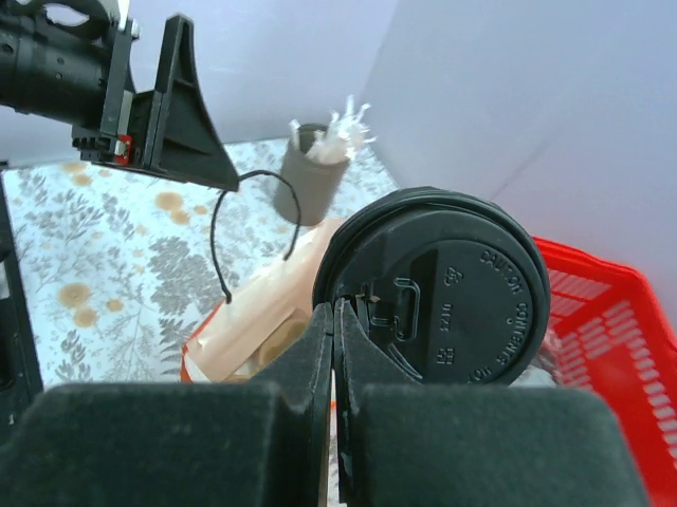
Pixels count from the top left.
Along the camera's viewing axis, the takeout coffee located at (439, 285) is 16 centimeters out.
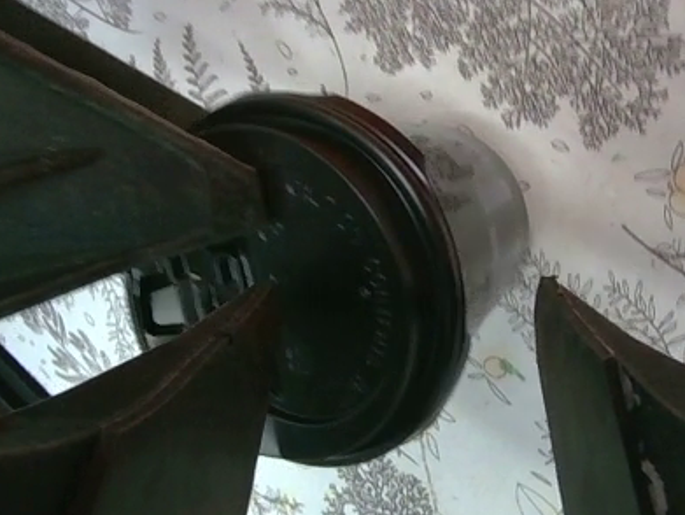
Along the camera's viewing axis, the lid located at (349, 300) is 14 centimeters out.
